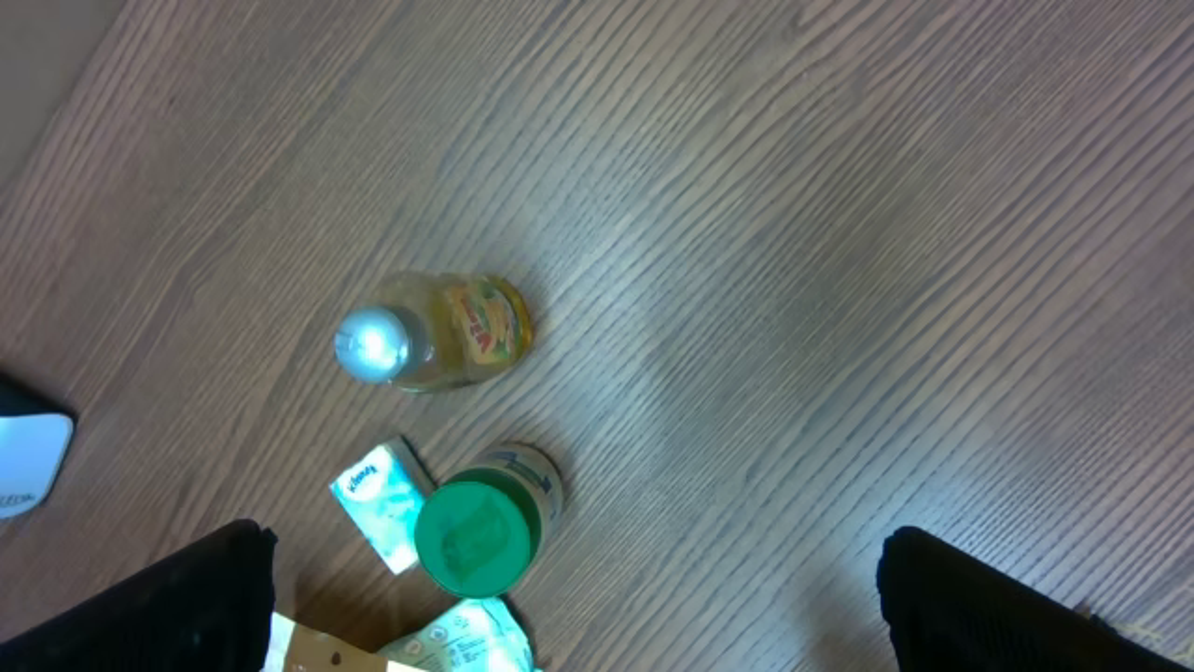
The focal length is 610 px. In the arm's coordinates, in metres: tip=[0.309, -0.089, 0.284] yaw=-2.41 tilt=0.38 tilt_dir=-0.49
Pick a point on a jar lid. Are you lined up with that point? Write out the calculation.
Jar lid: pixel (474, 549)
Spot straight below the gripper: (657, 354)
Gap right in the image ~ -0.094 m
Gap up in the image ~ -0.099 m
Image right, in the arm's axes = (cos(yaw), sin(yaw)) = (cos(-2.41), sin(-2.41)) = (-0.744, -0.668)
Image up, in the arm's axes = (-sin(yaw), cos(yaw)) = (0.668, -0.744)
Move = gap right * image right + gap up * image up = -0.094 * (-0.744, -0.668) + (-0.099) * (0.668, -0.744) = (0.004, 0.136) m
New position = tip + move = (0.309, -0.089) + (0.004, 0.136) = (0.313, 0.047) m
Length of the move = sqrt(0.004**2 + 0.136**2) = 0.136 m
Lined up (within 0.02 m)? 0.136 >= 0.02, so no
